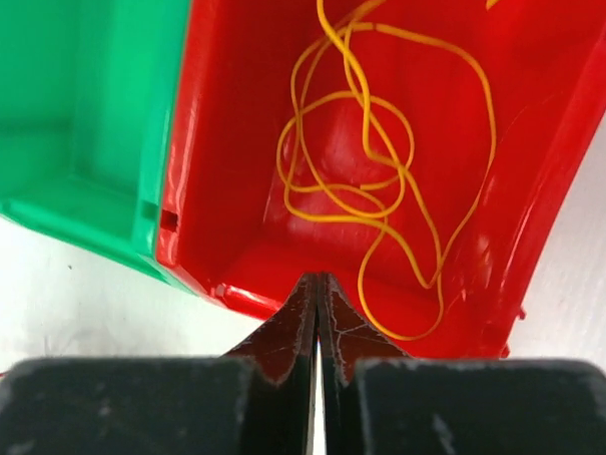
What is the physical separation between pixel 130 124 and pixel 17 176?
60 mm

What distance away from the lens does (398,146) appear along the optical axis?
0.635 ft

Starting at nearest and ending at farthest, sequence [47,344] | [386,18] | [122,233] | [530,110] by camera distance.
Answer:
[530,110] → [386,18] → [122,233] → [47,344]

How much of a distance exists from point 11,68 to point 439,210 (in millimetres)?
203

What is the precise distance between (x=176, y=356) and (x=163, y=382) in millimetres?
259

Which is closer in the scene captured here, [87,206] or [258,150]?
[258,150]

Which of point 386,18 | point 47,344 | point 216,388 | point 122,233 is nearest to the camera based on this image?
point 216,388

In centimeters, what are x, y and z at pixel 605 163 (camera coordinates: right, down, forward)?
(12.6, -2.6, 17.3)

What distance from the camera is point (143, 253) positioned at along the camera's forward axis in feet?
0.522

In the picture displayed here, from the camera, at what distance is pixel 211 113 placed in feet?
0.460

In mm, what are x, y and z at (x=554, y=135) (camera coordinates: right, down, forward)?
(70, -26, 117)

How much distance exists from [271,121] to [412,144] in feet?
0.205

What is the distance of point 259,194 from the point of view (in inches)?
8.09

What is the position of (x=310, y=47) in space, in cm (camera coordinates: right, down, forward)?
(0.3, -8.0, 19.3)

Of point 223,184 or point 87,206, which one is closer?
point 223,184

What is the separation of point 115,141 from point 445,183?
177mm

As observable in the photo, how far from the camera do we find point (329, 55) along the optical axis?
194mm

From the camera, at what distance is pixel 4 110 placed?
0.664 feet

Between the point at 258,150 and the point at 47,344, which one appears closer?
the point at 258,150

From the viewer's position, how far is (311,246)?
8.64 inches

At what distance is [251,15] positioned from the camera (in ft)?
0.464

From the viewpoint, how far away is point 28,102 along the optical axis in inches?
8.35

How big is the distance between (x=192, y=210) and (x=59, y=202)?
113mm
